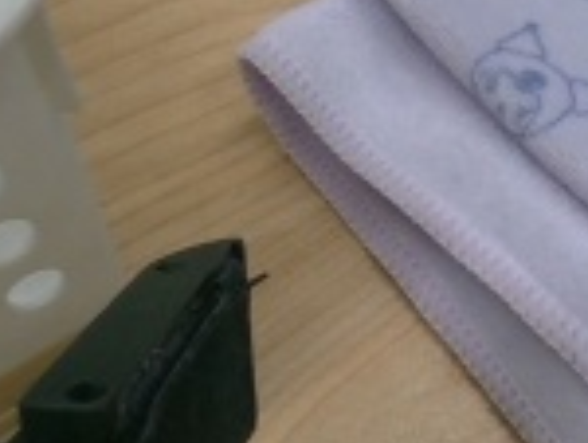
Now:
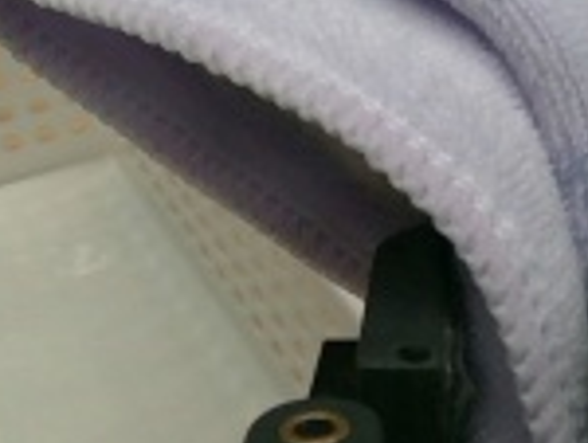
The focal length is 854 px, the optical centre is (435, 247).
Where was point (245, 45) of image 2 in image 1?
moved
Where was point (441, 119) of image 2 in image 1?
moved
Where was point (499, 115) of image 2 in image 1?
moved
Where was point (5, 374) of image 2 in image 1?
out of view
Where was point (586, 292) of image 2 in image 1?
moved
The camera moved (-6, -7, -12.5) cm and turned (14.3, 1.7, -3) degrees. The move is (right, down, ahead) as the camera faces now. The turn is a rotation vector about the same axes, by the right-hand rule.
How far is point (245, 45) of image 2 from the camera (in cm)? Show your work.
Same point in image 1: it moved, so can't triangulate
Depth: about 8.4 cm
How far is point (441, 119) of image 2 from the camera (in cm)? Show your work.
Same point in image 1: it moved, so can't triangulate
Depth: about 8.5 cm
